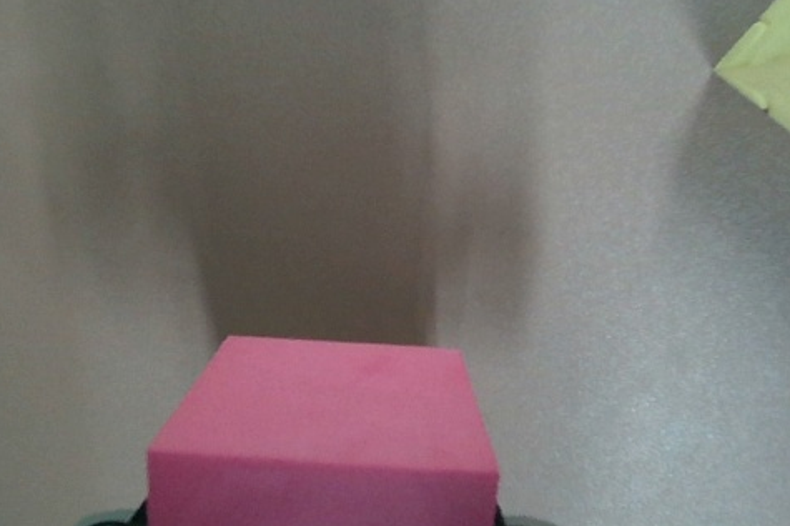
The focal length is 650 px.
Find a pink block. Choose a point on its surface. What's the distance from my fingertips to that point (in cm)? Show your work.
Where the fingertips would meet: pixel (330, 500), depth: about 16.4 cm
Pink block: pixel (323, 473), depth: about 11.0 cm
Forward = object depth - fingertip depth = 11.0 - 16.4 = -5.4 cm
Right of the fingertips: about 0.2 cm
Down from the fingertips: about -2.5 cm
Distance = sqrt(forward^2 + right^2 + down^2) = sqrt((-5.4)^2 + 0.2^2 + (-2.5)^2) = 6.0 cm
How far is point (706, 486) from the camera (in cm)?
18.8
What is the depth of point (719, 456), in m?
0.185
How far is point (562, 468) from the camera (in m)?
0.195
